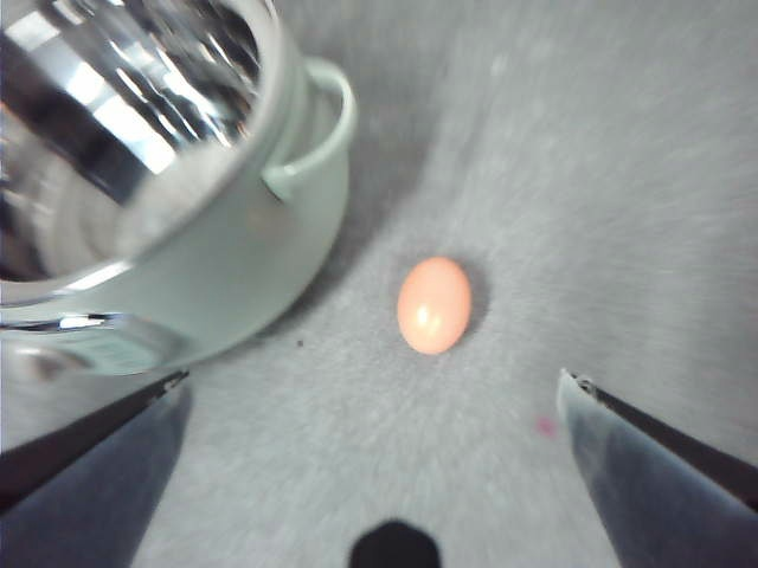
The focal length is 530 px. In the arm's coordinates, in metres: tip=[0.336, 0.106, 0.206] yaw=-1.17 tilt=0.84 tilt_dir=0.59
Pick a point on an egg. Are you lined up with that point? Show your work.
Egg: at (434, 305)
Spot straight below the gripper: (451, 473)
Gap right in the image: about -0.003 m
Gap up in the image: about 0.086 m
Image right, in the arm's axes = (cos(yaw), sin(yaw)) = (cos(-1.17), sin(-1.17)) = (0.390, -0.921)
Image up, in the arm's axes = (-sin(yaw), cos(yaw)) = (0.921, 0.390)
Move = gap right * image right + gap up * image up = -0.003 * (0.390, -0.921) + 0.086 * (0.921, 0.390) = (0.078, 0.036) m
Goal = tip + move = (0.336, 0.106) + (0.078, 0.036) = (0.414, 0.142) m
Distance to move = sqrt(0.078^2 + 0.036^2) = 0.086 m
Lined up (within 0.02 m)? 0.086 >= 0.02, so no
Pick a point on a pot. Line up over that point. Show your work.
Pot: at (153, 178)
Spot straight below the gripper: (451, 473)
Gap right in the image: about -0.212 m
Gap up in the image: about 0.208 m
Image right, in the arm's axes = (cos(yaw), sin(yaw)) = (cos(-1.17), sin(-1.17)) = (0.390, -0.921)
Image up, in the arm's axes = (-sin(yaw), cos(yaw)) = (0.921, 0.390)
Move = gap right * image right + gap up * image up = -0.212 * (0.390, -0.921) + 0.208 * (0.921, 0.390) = (0.109, 0.276) m
Goal = tip + move = (0.336, 0.106) + (0.109, 0.276) = (0.445, 0.382) m
Distance to move = sqrt(0.109^2 + 0.276^2) = 0.297 m
Lined up before moving (within 0.02 m)? 0.297 >= 0.02, so no
